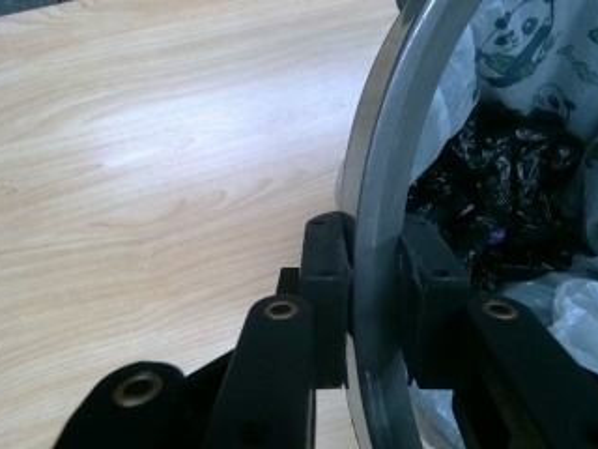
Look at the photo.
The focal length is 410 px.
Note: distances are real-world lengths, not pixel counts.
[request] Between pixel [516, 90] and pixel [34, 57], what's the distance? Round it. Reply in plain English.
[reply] Looks like 47 cm.
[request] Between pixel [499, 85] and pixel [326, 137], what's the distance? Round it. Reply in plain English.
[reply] Looks like 22 cm.
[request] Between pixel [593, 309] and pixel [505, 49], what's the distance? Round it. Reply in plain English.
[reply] Looks like 16 cm.
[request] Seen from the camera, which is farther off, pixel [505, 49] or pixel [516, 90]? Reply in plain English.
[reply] Pixel [516, 90] is the more distant one.
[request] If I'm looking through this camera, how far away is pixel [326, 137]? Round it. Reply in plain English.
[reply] Somewhere near 43 cm.
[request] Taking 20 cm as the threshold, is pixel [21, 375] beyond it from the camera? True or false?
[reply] true
